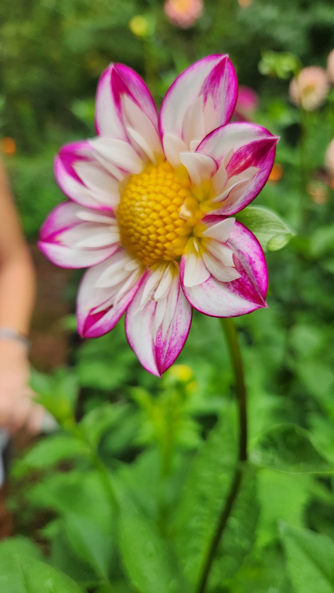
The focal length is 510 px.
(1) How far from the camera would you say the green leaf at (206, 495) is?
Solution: I'd say 22.2 cm.
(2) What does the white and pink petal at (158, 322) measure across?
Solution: Something like 1.8 cm.
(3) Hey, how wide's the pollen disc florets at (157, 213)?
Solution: roughly 2.4 cm
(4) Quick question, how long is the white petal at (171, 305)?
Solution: Roughly 1.8 cm at its longest.
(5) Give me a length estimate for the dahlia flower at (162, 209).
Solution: I'd put the dahlia flower at (162, 209) at 8.8 cm.
